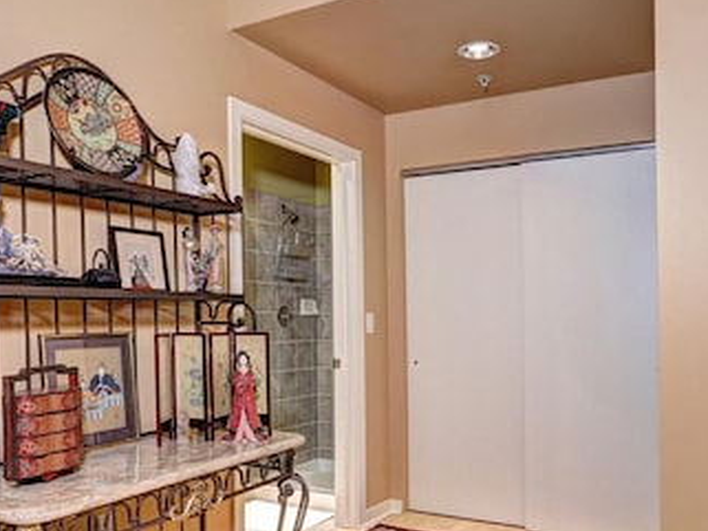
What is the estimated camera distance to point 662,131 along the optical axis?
1944 mm

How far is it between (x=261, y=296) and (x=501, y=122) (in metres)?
1.77

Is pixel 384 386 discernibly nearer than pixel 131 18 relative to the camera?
No

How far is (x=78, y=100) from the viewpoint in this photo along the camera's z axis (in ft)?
7.31

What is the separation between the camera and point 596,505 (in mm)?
3228

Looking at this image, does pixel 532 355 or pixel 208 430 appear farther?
pixel 532 355

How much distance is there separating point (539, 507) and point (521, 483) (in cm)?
16

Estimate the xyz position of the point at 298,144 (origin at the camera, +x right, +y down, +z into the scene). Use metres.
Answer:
(-0.25, -0.57, 3.28)

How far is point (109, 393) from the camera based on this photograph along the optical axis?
2.13m

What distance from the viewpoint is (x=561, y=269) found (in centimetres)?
342

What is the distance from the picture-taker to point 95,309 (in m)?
2.26

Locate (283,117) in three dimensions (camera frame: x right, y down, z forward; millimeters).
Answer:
(-313, -668, 3171)

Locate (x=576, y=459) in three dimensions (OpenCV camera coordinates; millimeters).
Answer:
(1143, 995, 3293)

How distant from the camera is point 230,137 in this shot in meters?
2.85

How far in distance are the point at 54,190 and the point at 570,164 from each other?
2422 mm

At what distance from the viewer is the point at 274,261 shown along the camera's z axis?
4362 mm

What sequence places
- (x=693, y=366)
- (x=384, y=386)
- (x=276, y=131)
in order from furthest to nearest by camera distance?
1. (x=384, y=386)
2. (x=276, y=131)
3. (x=693, y=366)

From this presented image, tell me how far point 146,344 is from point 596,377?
2152 mm

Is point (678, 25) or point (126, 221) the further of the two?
point (126, 221)

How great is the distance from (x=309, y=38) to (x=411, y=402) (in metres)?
2.04

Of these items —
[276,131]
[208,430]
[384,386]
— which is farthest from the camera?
[384,386]

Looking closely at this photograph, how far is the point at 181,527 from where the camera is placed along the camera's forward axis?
250 centimetres

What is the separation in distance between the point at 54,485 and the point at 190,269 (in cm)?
96
